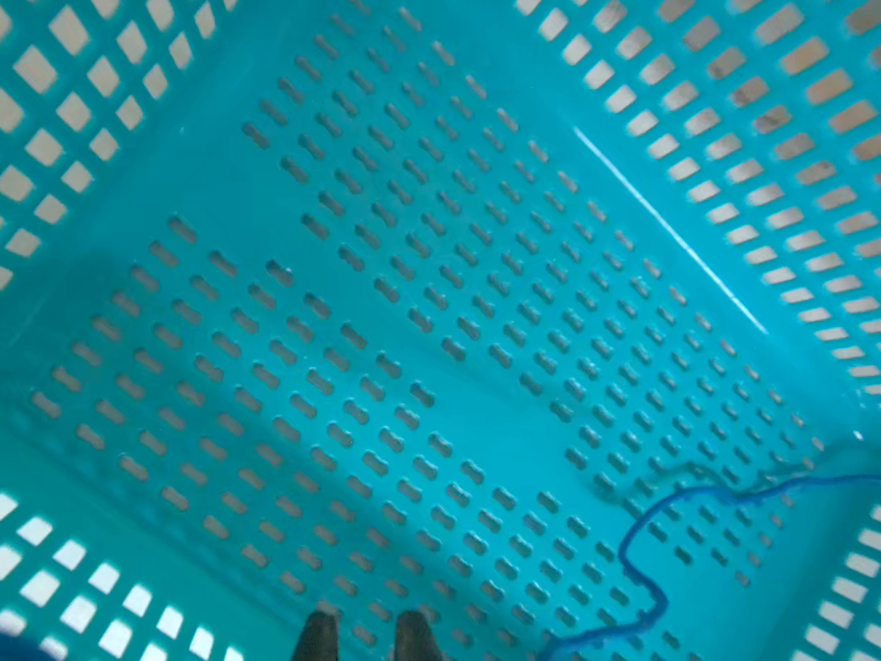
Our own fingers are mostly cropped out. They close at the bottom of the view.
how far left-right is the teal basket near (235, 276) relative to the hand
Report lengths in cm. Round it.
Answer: left by 4 centimeters
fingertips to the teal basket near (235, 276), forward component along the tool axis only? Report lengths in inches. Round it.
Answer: 4 inches
